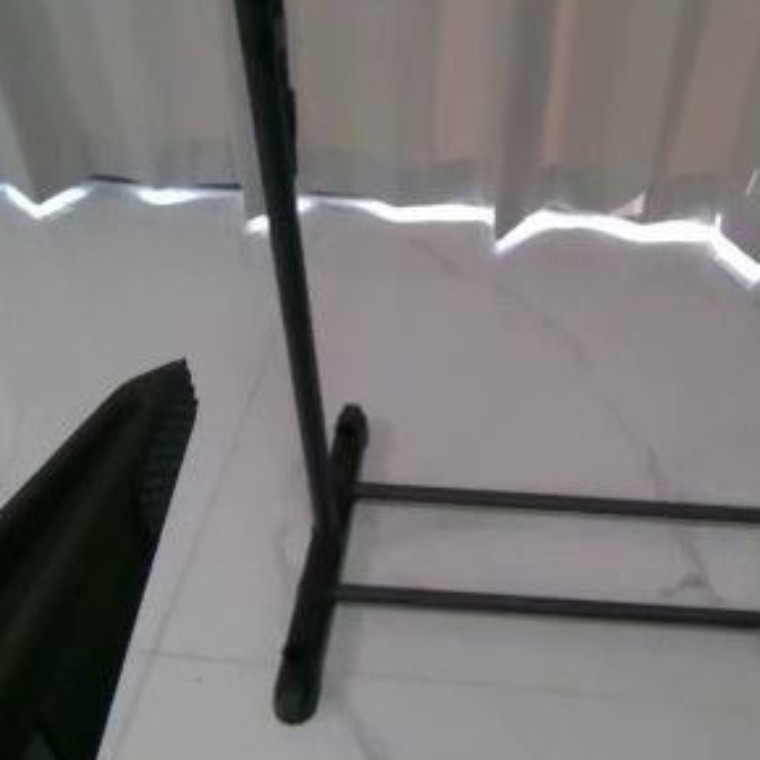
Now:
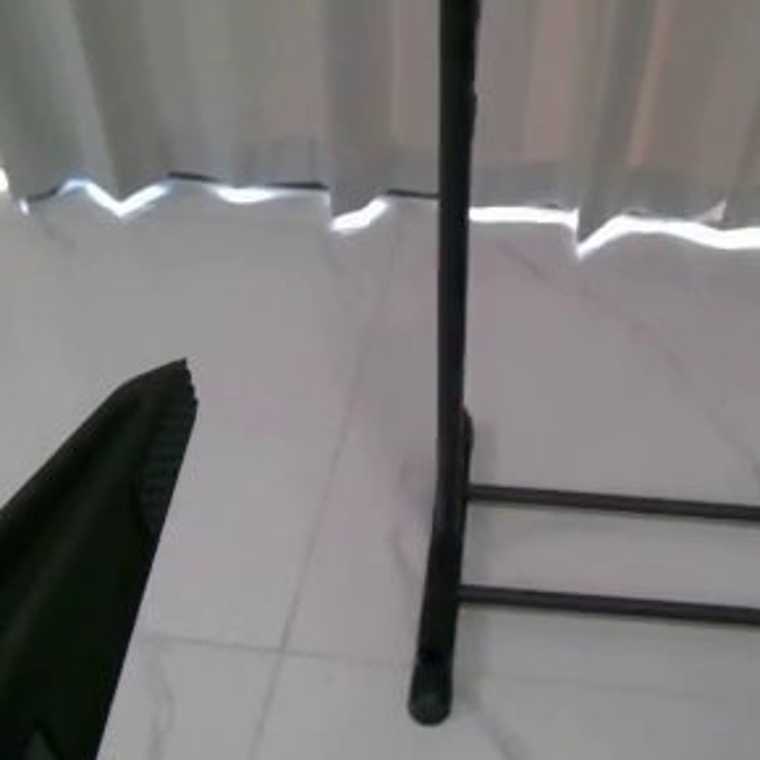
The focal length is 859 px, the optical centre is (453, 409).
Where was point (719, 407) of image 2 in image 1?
[622, 402]
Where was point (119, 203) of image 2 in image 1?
[37, 205]
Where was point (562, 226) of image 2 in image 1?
[481, 223]
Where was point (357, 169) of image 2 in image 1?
hidden
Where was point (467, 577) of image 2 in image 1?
[347, 576]
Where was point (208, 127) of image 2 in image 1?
[125, 129]
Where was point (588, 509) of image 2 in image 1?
[477, 506]
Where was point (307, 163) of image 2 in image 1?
[226, 165]
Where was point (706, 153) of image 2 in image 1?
[621, 148]
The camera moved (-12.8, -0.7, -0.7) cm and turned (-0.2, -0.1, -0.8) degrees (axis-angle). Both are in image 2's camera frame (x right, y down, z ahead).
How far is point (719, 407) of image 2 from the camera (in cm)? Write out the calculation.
Same point in image 1: (622, 402)
Lens distortion: small
Without the rotation = (622, 402) rotated by (0.2, 0.1, 0.8) degrees = (624, 401)
Disparity in x = 624 − 719 = -95 px
Pixels from centre = 624 − 453 = 171 px
Depth = (focal length × move right − pixels from centre × move ahead) / disparity = (859 × (-12.8) − 171 × (-0.7)) / (-95) = (-10995.2 − (-119.7)) / (-95) = -10875.5 / (-95) = 114.5 cm
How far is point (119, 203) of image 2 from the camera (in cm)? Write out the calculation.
Same point in image 1: (37, 205)
Lens distortion: small
Without the rotation = (37, 205) rotated by (0.2, 0.1, 0.8) degrees = (41, 196)
Disparity in x = 41 − 119 = -78 px
Pixels from centre = 41 − 453 = -412 px
Depth = (focal length × move right − pixels from centre × move ahead) / disparity = (859 × (-12.8) − (-412) × (-0.7)) / (-78) = (-10995.2 − 288.4) / (-78) = -11283.6 / (-78) = 144.7 cm
